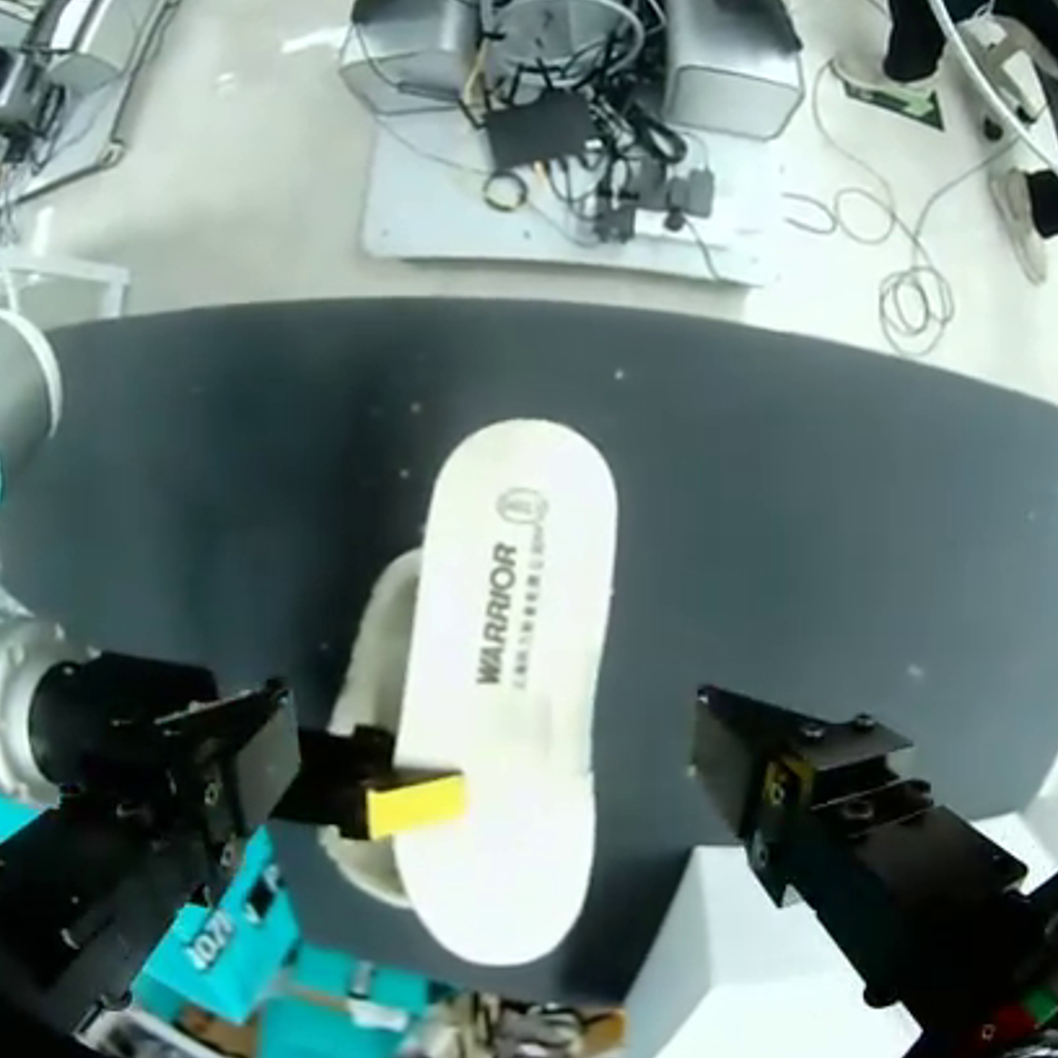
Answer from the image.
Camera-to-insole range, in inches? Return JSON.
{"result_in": 7}
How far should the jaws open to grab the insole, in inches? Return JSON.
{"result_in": 3}
